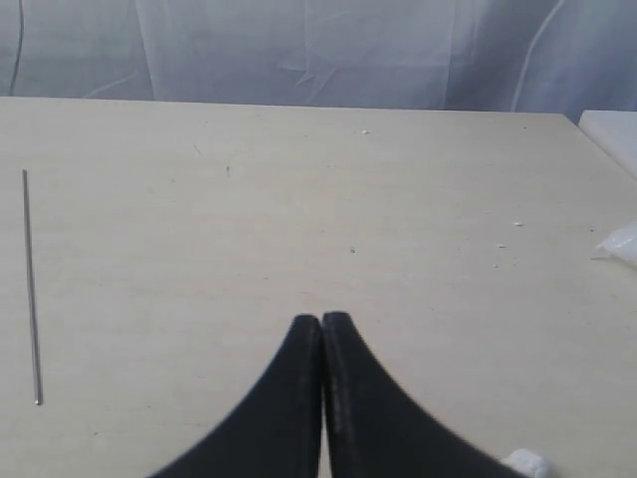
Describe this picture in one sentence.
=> A dark gripper reaches over a mostly bare, pale tabletop with a thin rod on the left, a few small specks, and some whitish, plastic-looking bits near the right and bottom edges.
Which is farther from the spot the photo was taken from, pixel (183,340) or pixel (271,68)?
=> pixel (271,68)
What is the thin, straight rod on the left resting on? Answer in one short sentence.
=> The thin rod is resting on the pale tabletop.
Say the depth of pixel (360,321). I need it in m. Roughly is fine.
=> 0.35 metres
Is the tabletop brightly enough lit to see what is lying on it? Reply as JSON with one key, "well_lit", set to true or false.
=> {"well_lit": true}
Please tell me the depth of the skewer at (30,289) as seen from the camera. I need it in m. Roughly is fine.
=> 0.36 metres
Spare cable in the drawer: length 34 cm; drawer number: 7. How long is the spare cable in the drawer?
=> 34 cm
